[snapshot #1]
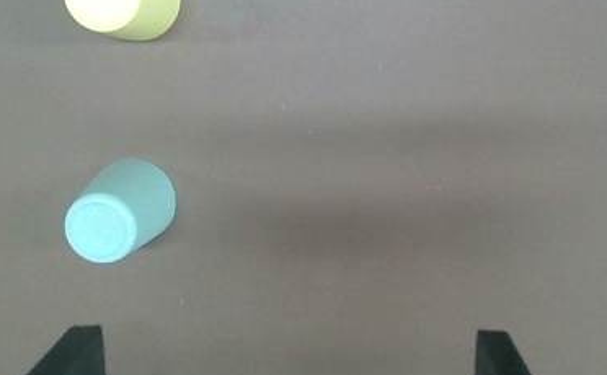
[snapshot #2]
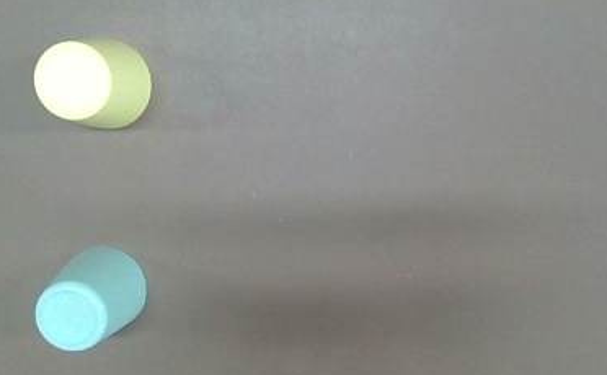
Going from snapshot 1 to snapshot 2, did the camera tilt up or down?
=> up
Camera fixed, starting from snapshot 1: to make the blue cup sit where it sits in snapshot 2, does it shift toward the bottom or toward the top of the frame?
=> toward the bottom
